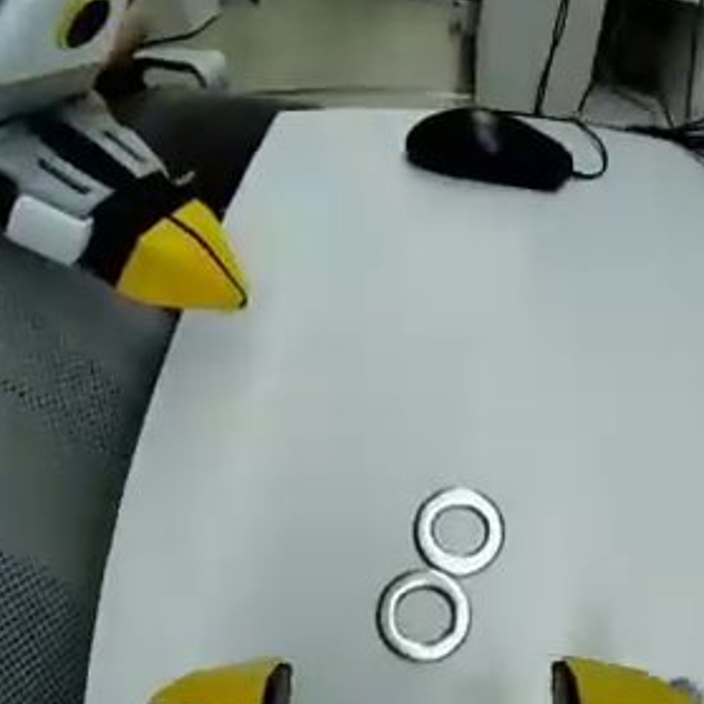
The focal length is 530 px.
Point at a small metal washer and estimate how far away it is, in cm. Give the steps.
Position in the image: (425, 579)
Edges: (379, 616), (470, 616)
Span in pixels = 470 - 379 = 91 px
Real span ≈ 3.4 cm
Distance from the camera = focal length × real span / span in pixels = 530 × 3.4 / 91 = 19.8 cm
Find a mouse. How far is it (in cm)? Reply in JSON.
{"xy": [480, 145], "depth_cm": 31.2}
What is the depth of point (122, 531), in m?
0.211
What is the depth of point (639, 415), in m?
0.236
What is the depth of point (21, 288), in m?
0.197
